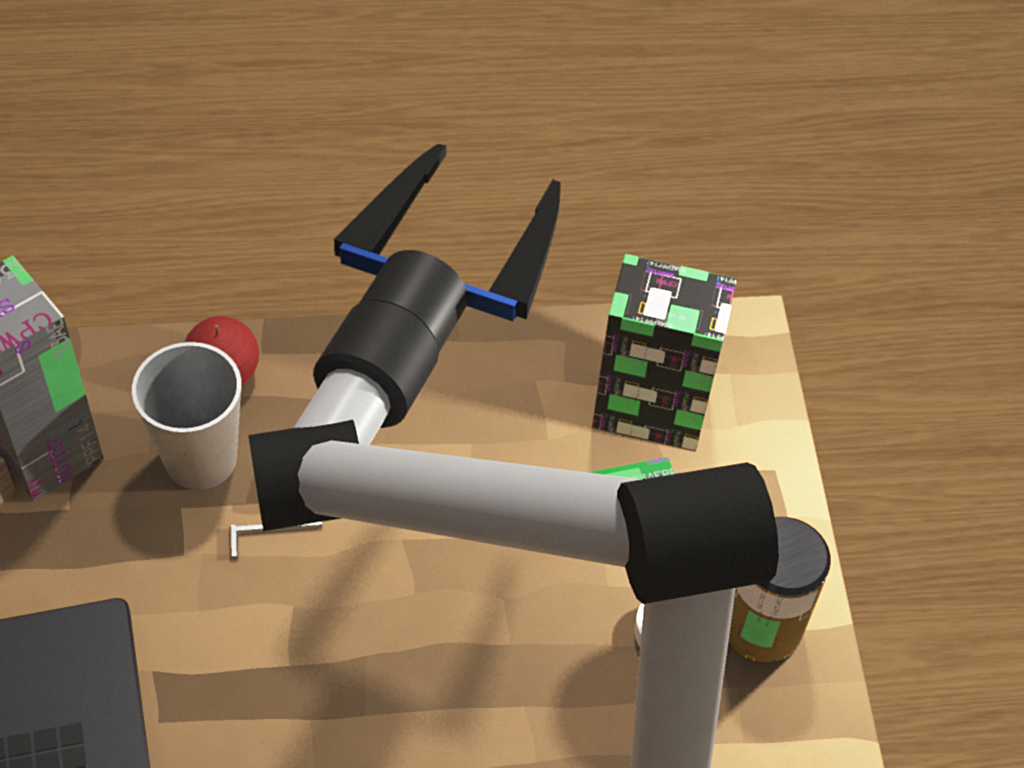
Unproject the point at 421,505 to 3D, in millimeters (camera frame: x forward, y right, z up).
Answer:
(971, -50, -67)

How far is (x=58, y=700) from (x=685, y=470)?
534 millimetres

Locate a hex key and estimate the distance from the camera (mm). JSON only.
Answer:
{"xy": [256, 529], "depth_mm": 1417}

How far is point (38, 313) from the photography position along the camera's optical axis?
50.80 inches

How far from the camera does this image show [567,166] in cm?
289.2

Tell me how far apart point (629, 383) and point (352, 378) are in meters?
0.380

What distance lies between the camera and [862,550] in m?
2.511

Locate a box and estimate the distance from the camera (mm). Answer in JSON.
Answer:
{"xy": [661, 351], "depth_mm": 1380}

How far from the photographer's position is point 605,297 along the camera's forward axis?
2.744 m

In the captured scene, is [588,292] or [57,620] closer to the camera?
[57,620]

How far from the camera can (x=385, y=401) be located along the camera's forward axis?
43.61 inches

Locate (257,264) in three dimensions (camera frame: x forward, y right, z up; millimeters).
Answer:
(2751, -397, 186)

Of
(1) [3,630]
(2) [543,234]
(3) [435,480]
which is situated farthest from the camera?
(1) [3,630]

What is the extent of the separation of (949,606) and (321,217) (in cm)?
113.5

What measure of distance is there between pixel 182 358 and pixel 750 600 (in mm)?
484

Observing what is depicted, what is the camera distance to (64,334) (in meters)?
1.305

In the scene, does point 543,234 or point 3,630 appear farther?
point 3,630

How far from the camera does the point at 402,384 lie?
43.52 inches

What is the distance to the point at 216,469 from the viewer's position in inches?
55.89
